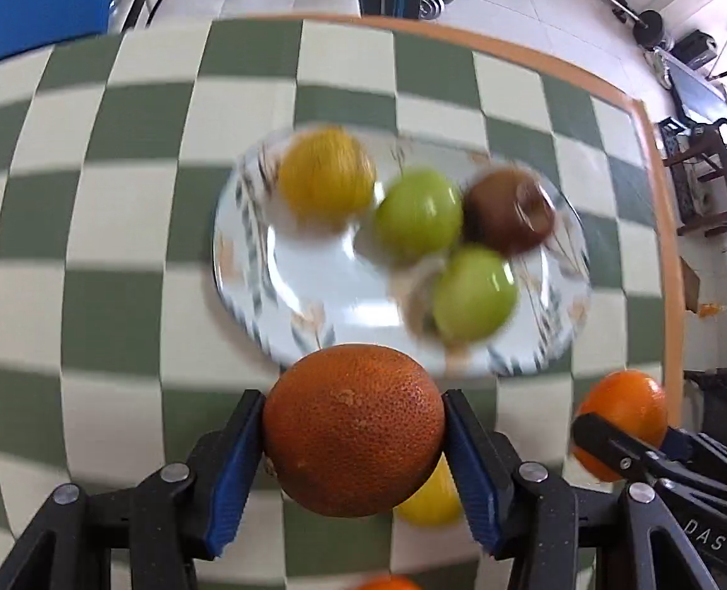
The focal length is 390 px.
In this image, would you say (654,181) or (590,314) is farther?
(654,181)

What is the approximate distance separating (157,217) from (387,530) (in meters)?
0.281

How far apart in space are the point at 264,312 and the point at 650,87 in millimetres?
2554

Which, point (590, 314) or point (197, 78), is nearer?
point (197, 78)

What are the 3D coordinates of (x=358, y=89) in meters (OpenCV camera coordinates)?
(-0.003, -0.166, 0.281)

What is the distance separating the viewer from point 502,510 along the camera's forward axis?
0.218ft

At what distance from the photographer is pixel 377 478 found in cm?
9.5

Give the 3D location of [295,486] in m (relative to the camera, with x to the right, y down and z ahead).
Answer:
(-0.019, 0.054, 0.098)

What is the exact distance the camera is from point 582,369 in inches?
12.03

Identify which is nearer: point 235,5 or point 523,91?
point 523,91

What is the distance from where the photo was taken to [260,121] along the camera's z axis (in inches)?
10.22

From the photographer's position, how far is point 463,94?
0.305m

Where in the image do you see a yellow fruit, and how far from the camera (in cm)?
(325, 174), 20.2 cm

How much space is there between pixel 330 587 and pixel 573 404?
0.843 ft

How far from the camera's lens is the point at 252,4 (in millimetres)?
591

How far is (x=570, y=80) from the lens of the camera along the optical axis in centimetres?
34.6

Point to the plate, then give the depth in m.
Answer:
(309, 284), 0.249 m

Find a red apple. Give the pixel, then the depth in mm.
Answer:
(508,212), 227 mm

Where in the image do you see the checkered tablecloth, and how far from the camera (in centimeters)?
[31, 246], 20.9 centimeters

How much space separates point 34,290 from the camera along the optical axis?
20.7 centimetres
